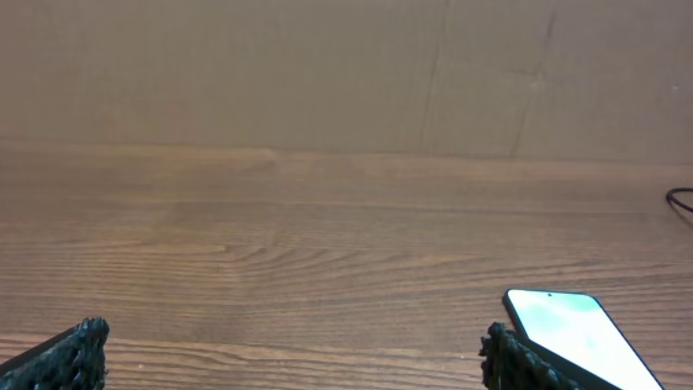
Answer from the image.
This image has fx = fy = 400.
- the phone left or right of hand: Right
- remaining end effector advance to the phone: 174 mm
